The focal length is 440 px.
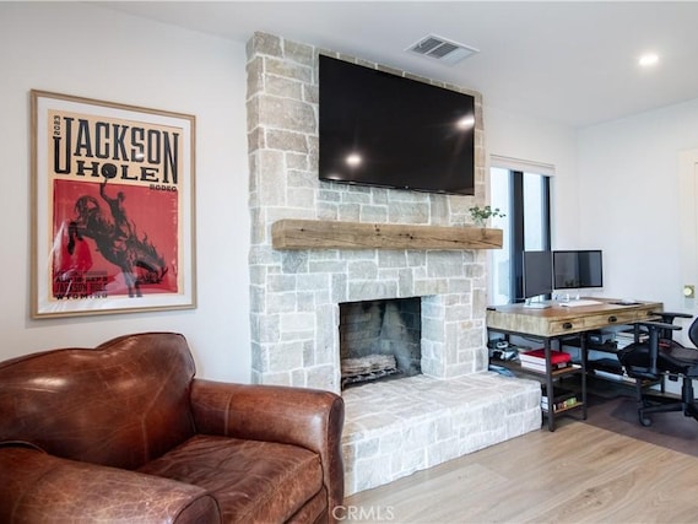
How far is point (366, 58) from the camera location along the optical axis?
111 inches

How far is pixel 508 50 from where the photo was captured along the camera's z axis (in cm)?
269

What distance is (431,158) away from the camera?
9.96 feet

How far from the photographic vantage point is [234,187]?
101 inches

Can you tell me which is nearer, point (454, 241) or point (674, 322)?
point (454, 241)

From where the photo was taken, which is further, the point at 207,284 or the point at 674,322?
the point at 674,322

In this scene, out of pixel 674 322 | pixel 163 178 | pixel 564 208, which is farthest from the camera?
pixel 564 208

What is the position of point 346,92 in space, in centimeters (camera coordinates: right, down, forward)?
(-1, -103, 268)

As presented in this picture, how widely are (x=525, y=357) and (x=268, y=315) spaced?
195 cm

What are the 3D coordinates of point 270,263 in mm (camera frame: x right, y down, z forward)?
(-442, 7, 2495)

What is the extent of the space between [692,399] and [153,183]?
3.76m

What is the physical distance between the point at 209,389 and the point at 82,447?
0.53 meters

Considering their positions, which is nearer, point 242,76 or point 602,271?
point 242,76

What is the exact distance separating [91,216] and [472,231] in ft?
7.59

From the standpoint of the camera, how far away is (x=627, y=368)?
313 cm

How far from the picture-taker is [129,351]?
188 centimetres

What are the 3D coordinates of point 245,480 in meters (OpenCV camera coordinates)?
(-0.34, 0.72, 1.46)

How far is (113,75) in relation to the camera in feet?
7.37

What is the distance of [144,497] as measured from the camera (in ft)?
3.66

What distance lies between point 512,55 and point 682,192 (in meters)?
2.07

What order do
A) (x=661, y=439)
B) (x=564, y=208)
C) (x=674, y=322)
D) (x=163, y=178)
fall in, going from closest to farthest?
(x=163, y=178), (x=661, y=439), (x=674, y=322), (x=564, y=208)

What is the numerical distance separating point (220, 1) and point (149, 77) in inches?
21.4

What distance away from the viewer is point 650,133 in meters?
3.83
